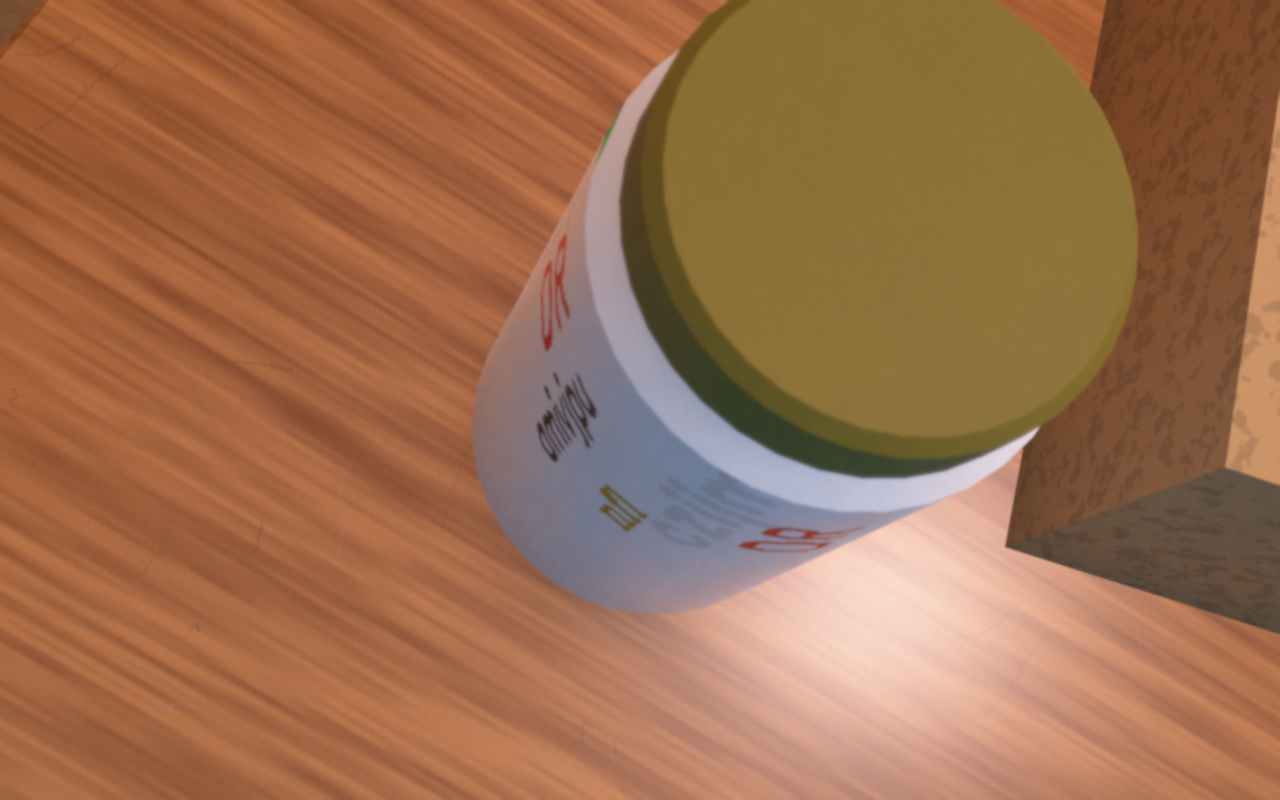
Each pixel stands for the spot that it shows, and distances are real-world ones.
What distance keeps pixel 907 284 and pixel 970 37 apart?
3.3 centimetres

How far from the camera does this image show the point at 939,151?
0.614 ft

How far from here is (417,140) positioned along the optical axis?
0.31 metres

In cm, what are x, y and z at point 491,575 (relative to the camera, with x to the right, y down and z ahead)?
(-2.7, 3.2, 29.1)

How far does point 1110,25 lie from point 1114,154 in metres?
0.17

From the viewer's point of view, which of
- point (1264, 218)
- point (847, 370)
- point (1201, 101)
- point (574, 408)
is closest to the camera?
point (847, 370)

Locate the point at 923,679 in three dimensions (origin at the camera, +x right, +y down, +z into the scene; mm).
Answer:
(54, 53, 305)

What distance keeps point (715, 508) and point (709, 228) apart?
0.04m

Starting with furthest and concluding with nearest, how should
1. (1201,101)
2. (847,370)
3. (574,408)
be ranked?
1. (1201,101)
2. (574,408)
3. (847,370)

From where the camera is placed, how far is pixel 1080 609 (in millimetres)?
316

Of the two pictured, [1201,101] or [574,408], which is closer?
[574,408]

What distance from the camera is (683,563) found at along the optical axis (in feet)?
0.79

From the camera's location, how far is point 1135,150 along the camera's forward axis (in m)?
0.31

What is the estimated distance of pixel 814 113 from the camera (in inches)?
7.27

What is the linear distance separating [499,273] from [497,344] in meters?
0.04

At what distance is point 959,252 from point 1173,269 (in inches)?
4.46

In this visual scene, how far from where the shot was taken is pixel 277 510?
0.28 meters

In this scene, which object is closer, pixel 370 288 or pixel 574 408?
pixel 574 408

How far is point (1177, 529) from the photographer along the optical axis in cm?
27.9

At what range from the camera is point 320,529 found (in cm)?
28.5

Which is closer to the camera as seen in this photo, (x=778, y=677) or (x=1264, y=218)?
(x=1264, y=218)

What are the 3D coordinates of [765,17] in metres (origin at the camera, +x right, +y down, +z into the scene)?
(0.014, -0.044, 0.186)
